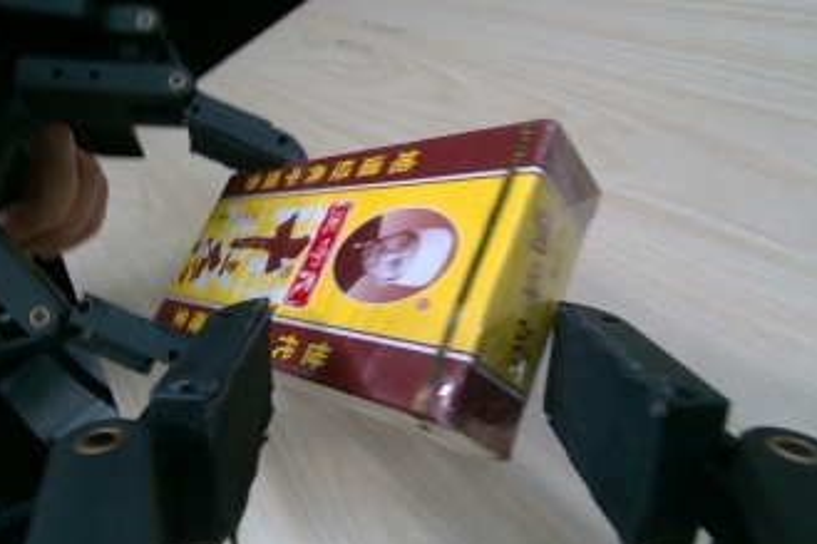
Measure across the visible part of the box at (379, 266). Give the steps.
Actual size ≈ 6.1 cm
Edges: (329, 394), (429, 140)
Apparent size = √((429 - 329)² + (394 - 140)²) = 273 px
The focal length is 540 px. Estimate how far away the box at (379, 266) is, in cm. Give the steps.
Distance = focal length × actual size / apparent size = 540 × 6.1 / 273 = 12.1 cm
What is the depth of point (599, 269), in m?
0.20
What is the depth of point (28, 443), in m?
0.43
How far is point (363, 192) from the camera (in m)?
0.13
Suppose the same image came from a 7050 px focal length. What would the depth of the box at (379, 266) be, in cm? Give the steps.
Distance = focal length × actual size / apparent size = 7050 × 6.1 / 273 = 157.5 cm
